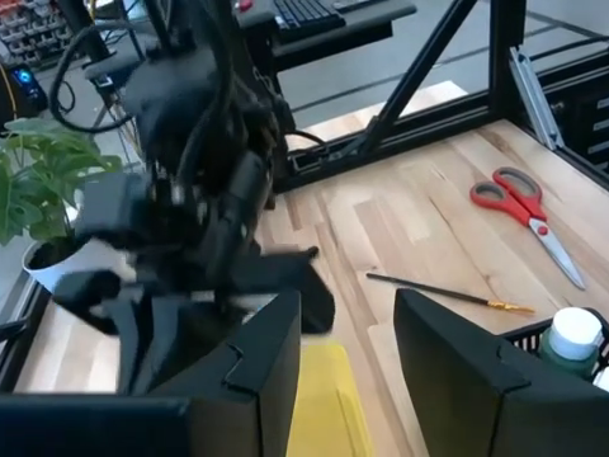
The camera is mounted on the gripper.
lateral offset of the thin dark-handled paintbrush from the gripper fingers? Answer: right 16.6 cm
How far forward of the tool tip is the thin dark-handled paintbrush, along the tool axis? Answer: around 25.2 cm
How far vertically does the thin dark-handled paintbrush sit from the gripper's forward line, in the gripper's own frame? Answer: down 14.4 cm
